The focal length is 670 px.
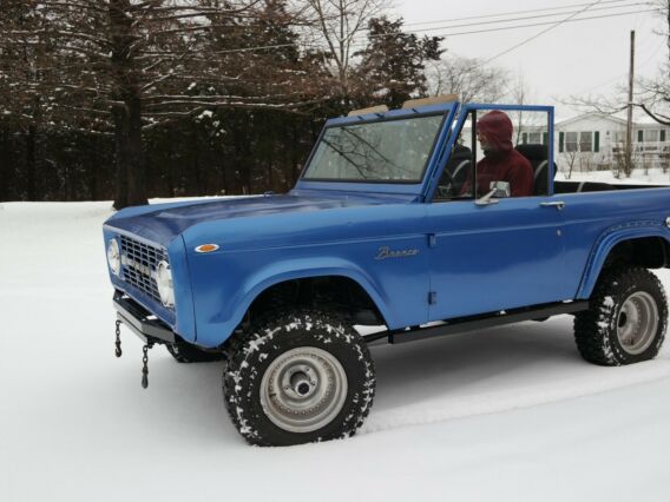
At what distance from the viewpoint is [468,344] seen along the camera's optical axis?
18.6 ft

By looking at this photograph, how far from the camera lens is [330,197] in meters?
4.67

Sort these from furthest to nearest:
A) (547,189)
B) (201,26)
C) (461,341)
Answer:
1. (201,26)
2. (461,341)
3. (547,189)

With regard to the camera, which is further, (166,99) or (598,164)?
(598,164)

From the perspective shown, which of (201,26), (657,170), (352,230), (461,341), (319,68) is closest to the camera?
(352,230)

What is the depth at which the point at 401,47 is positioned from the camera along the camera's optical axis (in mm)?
30477

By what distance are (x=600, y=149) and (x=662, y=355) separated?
4208 cm

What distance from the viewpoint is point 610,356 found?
4836mm

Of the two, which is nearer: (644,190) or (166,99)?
(644,190)

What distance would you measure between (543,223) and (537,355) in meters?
1.40

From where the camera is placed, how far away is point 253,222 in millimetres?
3474

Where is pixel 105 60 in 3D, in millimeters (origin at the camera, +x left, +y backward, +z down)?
(5037, -14711, -4184)

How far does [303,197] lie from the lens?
16.0 feet

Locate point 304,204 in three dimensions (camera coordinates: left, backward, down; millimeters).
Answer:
(190, -4219, -295)

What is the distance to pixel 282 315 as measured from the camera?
3.66 m

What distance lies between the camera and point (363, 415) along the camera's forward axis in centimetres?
375

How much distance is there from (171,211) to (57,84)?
11754 millimetres

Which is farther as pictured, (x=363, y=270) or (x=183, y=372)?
(x=183, y=372)

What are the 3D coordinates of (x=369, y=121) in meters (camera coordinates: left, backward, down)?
(-0.26, -4.87, -0.95)

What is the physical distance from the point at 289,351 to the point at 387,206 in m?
0.99

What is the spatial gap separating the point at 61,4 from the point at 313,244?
485 inches

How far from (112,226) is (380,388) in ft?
6.98

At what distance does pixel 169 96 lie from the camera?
55.5ft
